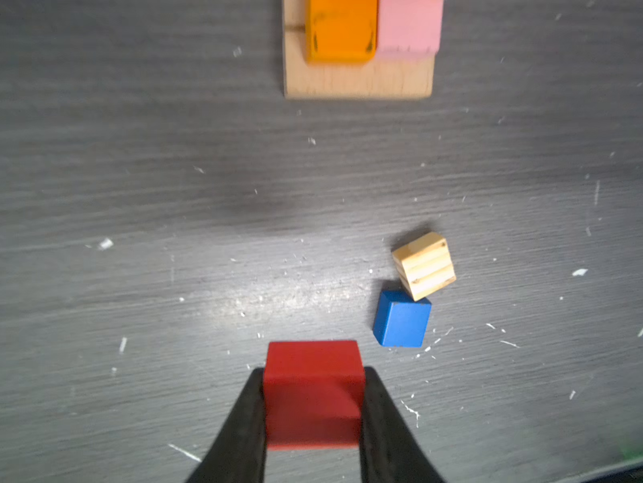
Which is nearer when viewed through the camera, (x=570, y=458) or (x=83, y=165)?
(x=83, y=165)

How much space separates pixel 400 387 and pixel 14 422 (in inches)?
9.60

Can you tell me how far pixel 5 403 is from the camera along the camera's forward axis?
0.150 meters

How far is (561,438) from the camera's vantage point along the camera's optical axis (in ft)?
0.876

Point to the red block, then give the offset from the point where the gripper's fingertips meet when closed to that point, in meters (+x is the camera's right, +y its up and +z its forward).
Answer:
(312, 393), offset (0.002, 0.005, -0.013)

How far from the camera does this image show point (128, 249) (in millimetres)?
141

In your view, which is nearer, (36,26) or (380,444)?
(380,444)

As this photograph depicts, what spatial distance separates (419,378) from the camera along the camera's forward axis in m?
0.211

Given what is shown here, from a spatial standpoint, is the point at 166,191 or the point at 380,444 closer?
the point at 380,444

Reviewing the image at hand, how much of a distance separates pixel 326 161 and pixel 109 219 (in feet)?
0.389

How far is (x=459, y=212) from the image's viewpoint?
0.179 m

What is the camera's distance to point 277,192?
0.150 metres

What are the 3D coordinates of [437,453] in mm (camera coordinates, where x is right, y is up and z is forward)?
(97, -165, 237)

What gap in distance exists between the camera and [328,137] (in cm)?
14.8

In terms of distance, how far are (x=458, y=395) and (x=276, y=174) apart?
21.4cm

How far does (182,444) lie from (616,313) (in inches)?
13.80

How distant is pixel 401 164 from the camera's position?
16.1 centimetres

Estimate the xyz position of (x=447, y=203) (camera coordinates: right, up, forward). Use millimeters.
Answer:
(80, 23, 175)
